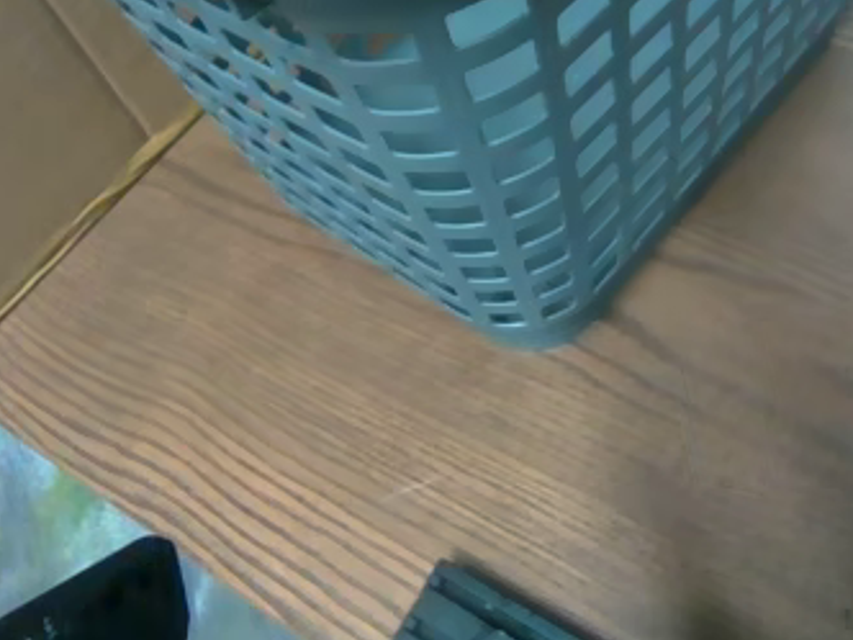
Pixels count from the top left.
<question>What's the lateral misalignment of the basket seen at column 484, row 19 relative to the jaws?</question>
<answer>10 mm to the left</answer>
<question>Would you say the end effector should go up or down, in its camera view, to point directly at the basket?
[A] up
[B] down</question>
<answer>A</answer>
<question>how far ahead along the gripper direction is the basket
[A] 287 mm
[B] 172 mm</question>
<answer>B</answer>
